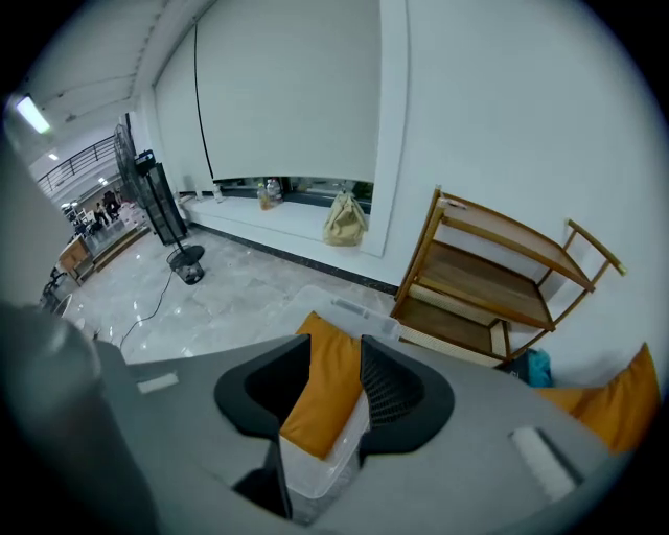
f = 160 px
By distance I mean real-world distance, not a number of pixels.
how far the spot at (308, 203) from the spot at (361, 226)
Round it. Write numbers in words. sixty-one centimetres
Which is further into the scene, the spot at (361, 226) or the spot at (308, 203)? the spot at (308, 203)
I want to know how far the spot at (450, 190) is from the camera. Round it. Write numbers in words. fifty-one centimetres
which one closer to camera, the spot at (333, 397) or the spot at (281, 173)? the spot at (333, 397)
